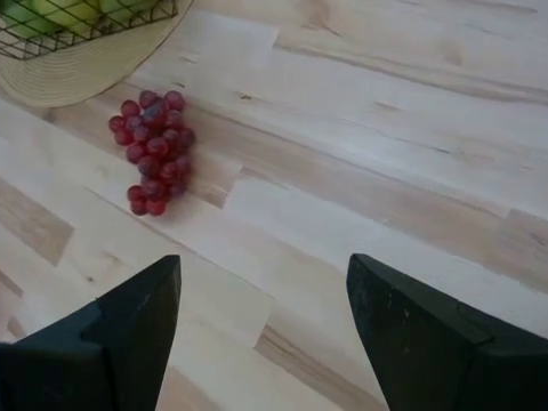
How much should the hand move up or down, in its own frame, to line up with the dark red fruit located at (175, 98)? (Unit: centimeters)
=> up: 2.9
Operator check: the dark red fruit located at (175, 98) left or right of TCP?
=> left
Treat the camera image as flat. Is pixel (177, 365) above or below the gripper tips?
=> below
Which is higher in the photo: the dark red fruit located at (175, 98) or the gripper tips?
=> the dark red fruit located at (175, 98)
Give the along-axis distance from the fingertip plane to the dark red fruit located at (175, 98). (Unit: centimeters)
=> 27.8
